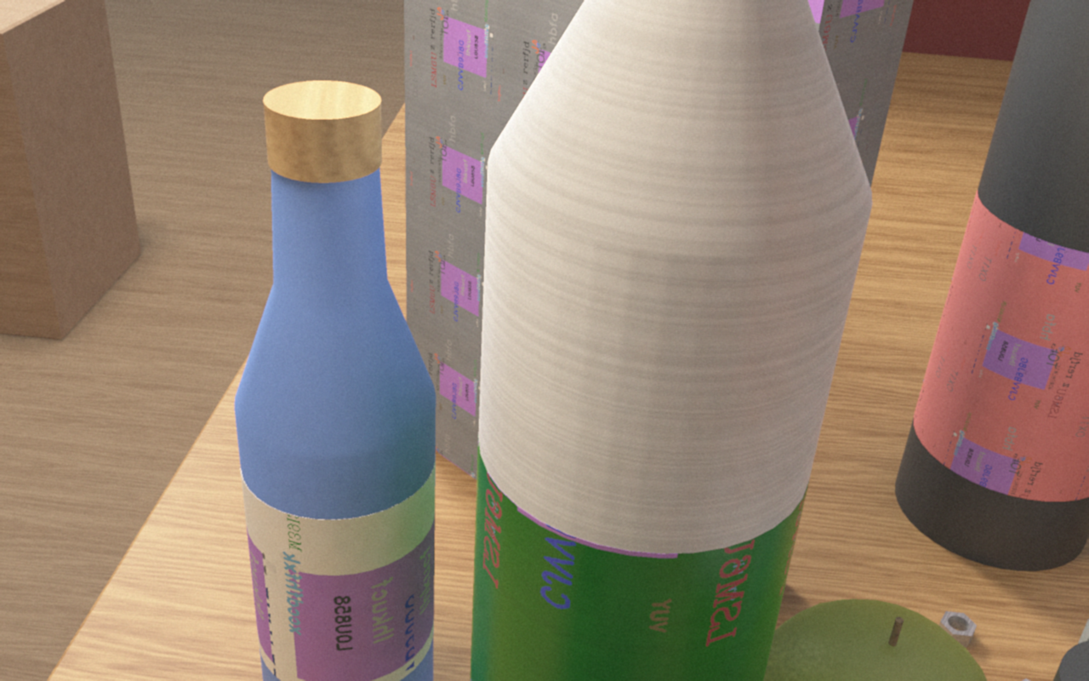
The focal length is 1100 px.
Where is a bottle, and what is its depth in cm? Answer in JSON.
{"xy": [336, 414], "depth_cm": 30.7}
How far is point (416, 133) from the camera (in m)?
0.467
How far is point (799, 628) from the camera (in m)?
0.360
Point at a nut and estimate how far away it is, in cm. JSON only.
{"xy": [959, 624], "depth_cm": 45.7}
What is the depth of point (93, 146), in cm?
205.1
